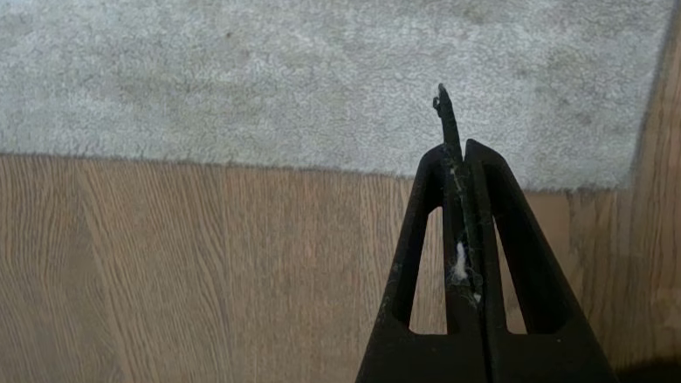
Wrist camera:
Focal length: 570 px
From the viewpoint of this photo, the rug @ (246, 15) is 44.3 centimetres away.
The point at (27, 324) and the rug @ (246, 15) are 42.1 centimetres apart.
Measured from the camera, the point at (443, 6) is 41.6 centimetres away.
